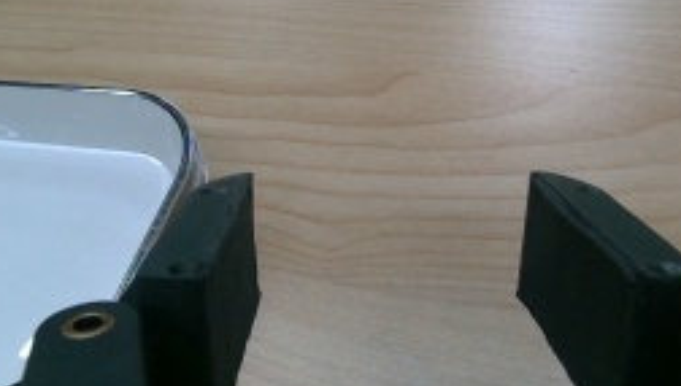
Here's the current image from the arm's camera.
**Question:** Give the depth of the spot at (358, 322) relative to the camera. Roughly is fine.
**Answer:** 15 cm

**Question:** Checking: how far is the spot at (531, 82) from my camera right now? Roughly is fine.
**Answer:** 19 cm

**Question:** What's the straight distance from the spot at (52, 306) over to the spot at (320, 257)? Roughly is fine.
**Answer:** 7 cm

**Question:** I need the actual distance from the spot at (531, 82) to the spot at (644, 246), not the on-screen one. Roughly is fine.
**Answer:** 13 cm

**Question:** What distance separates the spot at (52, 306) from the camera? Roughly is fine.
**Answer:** 15 cm

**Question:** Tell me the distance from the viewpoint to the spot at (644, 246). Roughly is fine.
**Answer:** 7 cm

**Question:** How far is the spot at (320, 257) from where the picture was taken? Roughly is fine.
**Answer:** 16 cm

